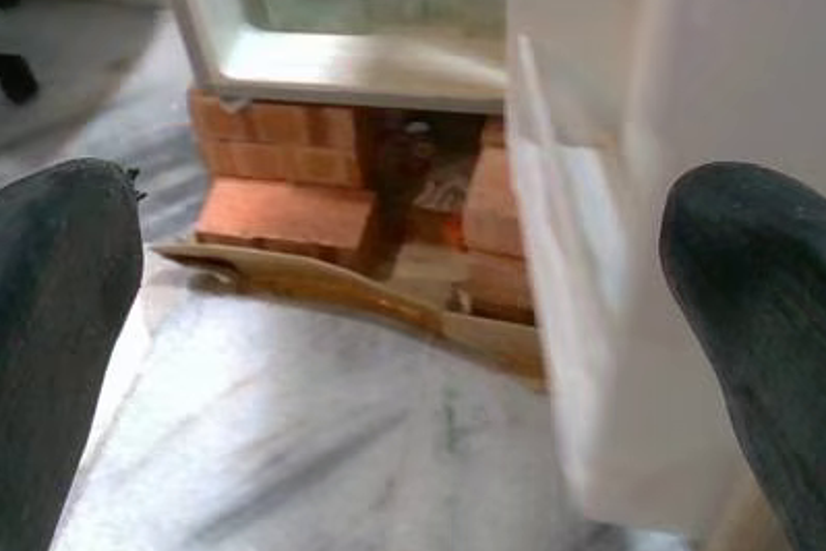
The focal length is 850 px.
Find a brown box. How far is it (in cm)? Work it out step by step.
Pixel: (321, 222)
Edge pixels: (203, 212), (374, 231)
Span in the image = √((374 − 203)² + (231 − 212)²) = 172 px
Real span ≈ 20.9 cm
Depth = focal length × real span ÷ span in the image = 850 × 20.9 ÷ 172 = 103.3 cm
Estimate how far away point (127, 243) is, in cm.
9.7
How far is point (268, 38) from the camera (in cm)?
95.3
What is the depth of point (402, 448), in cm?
85.0
